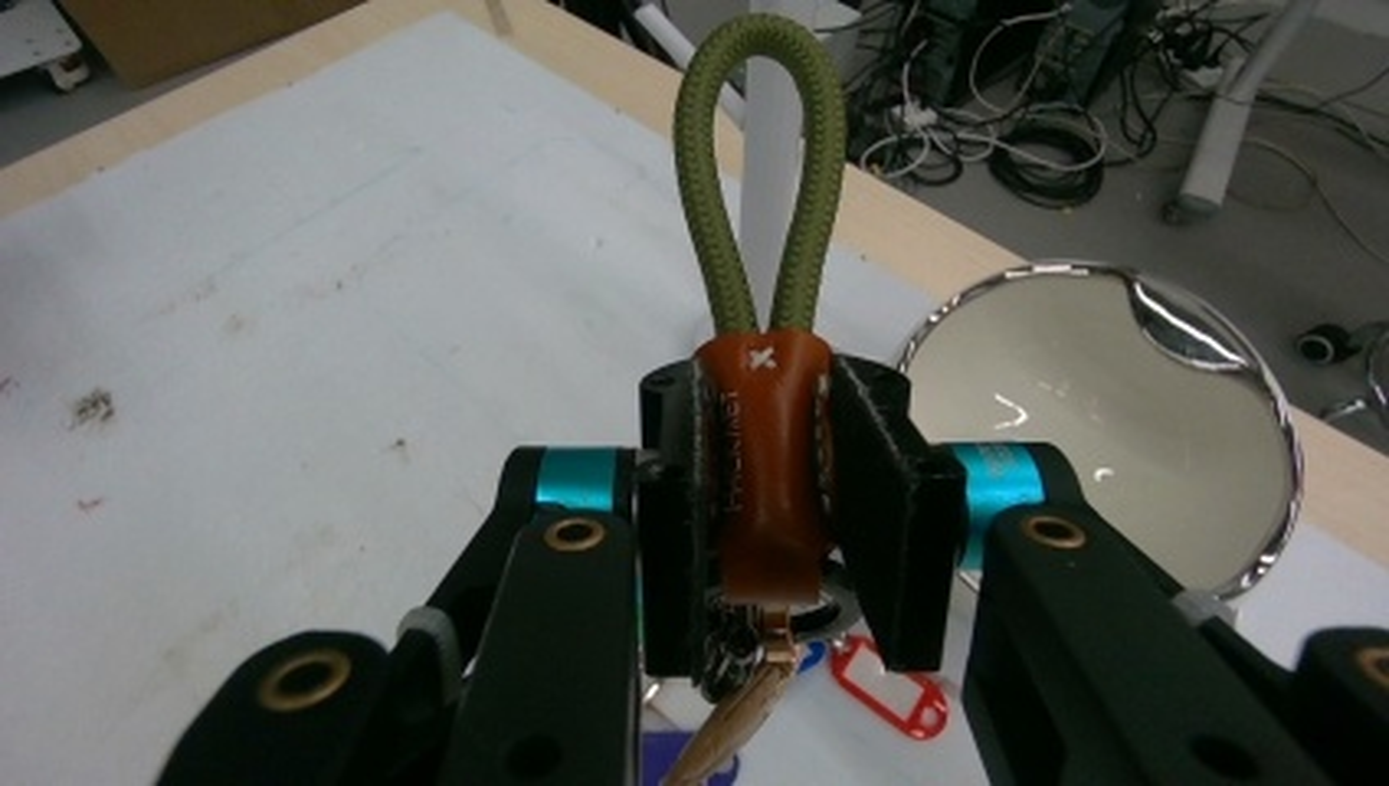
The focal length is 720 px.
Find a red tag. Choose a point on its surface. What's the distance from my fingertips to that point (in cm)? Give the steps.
Where the fingertips would meet: pixel (750, 433), depth ≈ 11.2 cm
Red tag: pixel (905, 695), depth ≈ 27.3 cm
Forward = object depth - fingertip depth = 27.3 - 11.2 = 16.1 cm
Right of the fingertips ≈ 7.3 cm
Down from the fingertips ≈ 11.1 cm
Distance = √(forward² + right² + down²) = √(16.1² + 7.3² + 11.1²) = 20.9 cm
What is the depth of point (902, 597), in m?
0.078
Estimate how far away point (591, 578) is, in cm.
6.3
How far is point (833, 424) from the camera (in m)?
0.102
